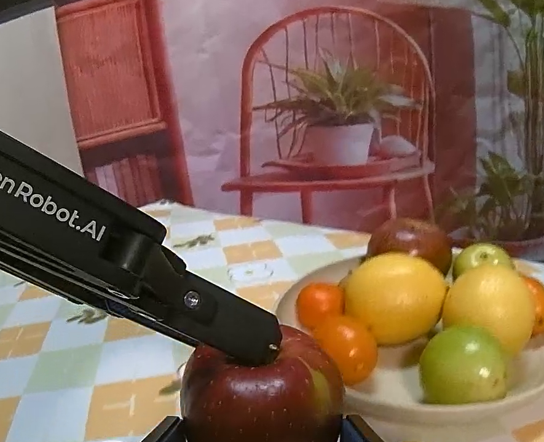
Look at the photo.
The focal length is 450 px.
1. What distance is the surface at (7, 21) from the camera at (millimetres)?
That's 1046 millimetres.
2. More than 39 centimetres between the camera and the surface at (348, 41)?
Yes.
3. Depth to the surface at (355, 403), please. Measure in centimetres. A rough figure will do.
21 centimetres.
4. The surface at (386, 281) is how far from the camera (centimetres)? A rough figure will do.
The surface at (386, 281) sits about 26 centimetres away.
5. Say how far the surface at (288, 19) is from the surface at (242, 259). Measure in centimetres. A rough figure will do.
Roughly 60 centimetres in a straight line.
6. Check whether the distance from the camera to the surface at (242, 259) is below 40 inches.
Yes.
